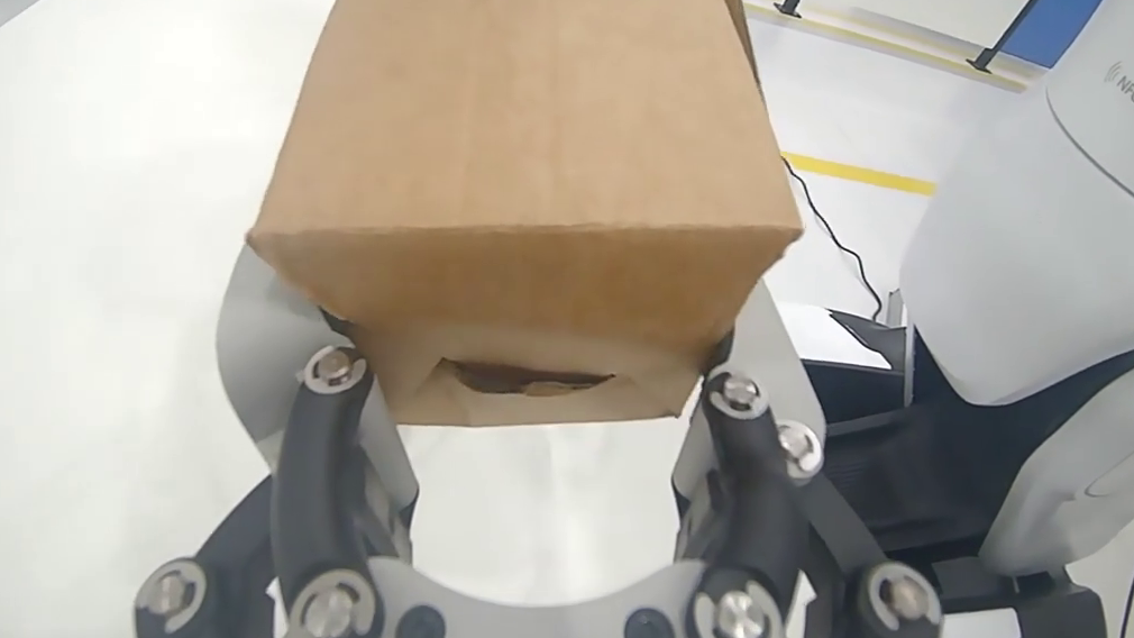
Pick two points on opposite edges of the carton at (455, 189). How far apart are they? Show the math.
Actual size ≈ 7.7 cm
Edge pixels: (266, 197), (785, 177)
Apparent size = √((785 - 266)² + (197 - 177)²) = 519 px
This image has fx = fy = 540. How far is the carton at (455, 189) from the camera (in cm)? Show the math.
Depth = focal length × actual size / apparent size = 540 × 7.7 / 519 = 8.0 cm
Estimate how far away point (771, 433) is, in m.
0.081
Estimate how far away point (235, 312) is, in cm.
8.9
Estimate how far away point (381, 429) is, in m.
0.087
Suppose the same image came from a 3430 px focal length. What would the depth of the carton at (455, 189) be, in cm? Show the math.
Depth = focal length × actual size / apparent size = 3430 × 7.7 / 519 = 50.9 cm
